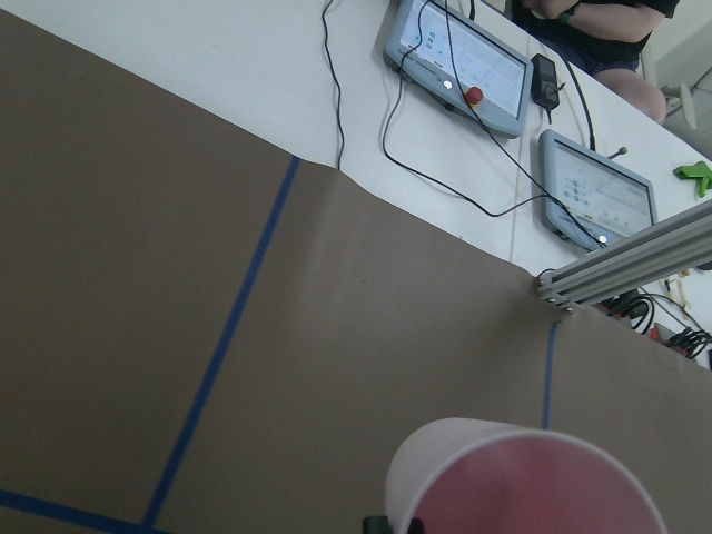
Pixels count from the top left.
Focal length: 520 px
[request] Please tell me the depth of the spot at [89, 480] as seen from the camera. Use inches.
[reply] 15.4 in
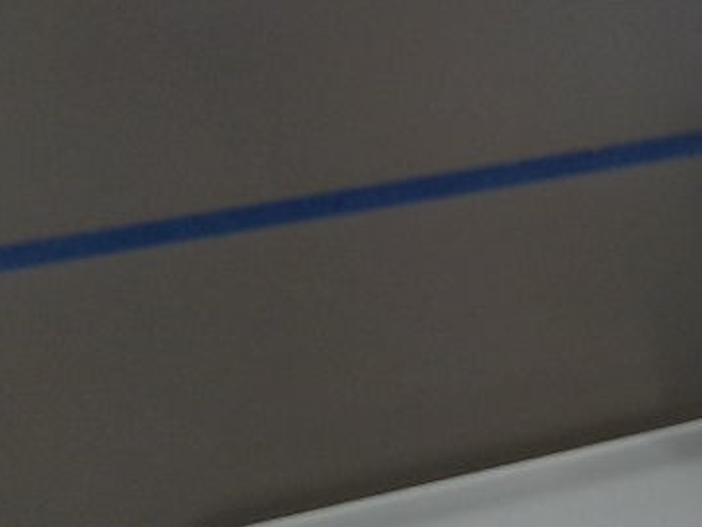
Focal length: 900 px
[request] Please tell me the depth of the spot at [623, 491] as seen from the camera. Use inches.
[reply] 12.7 in
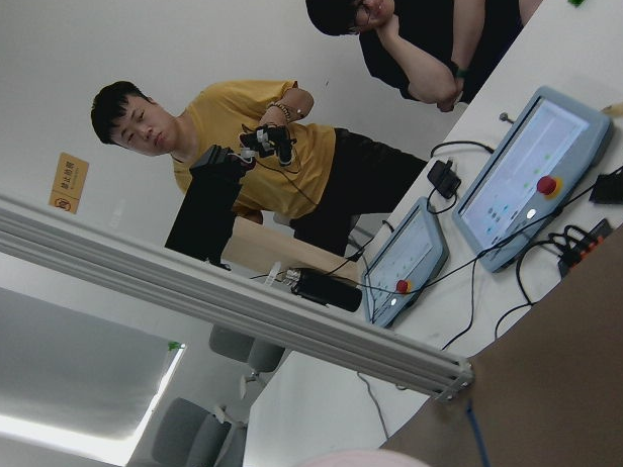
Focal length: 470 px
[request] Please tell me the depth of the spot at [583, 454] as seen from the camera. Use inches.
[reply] 16.7 in
